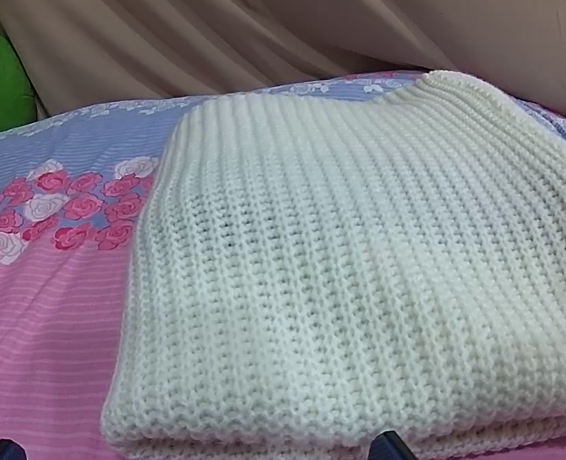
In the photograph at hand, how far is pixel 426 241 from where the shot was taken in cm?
16.5

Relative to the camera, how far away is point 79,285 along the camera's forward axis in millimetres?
216

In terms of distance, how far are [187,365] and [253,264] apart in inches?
1.93

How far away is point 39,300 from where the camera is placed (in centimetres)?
20.2

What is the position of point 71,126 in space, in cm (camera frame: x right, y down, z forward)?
(-22.1, -12.2, 41.2)

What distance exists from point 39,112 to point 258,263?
1.944 ft

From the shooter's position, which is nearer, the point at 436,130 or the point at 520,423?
the point at 520,423

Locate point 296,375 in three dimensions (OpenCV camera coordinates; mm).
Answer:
(5, 46, 131)

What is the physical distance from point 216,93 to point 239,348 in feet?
1.709

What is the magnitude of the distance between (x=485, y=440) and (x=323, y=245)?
9.7cm

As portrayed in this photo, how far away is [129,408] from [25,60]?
611mm

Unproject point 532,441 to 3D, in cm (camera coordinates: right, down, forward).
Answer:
(10.2, 7.3, 12.8)

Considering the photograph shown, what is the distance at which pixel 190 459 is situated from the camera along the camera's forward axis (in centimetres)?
12.5

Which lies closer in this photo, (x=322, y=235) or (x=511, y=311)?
(x=511, y=311)

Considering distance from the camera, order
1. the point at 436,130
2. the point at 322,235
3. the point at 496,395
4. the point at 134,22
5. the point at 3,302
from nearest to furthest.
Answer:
the point at 496,395 → the point at 322,235 → the point at 3,302 → the point at 436,130 → the point at 134,22

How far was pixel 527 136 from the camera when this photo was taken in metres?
0.194

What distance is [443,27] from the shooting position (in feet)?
1.584

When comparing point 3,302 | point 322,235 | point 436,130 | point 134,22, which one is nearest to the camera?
point 322,235

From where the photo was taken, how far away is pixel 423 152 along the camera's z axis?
211mm

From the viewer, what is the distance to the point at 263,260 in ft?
0.538

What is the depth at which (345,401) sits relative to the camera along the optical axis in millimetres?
126

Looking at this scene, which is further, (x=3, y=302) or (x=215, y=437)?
(x=3, y=302)
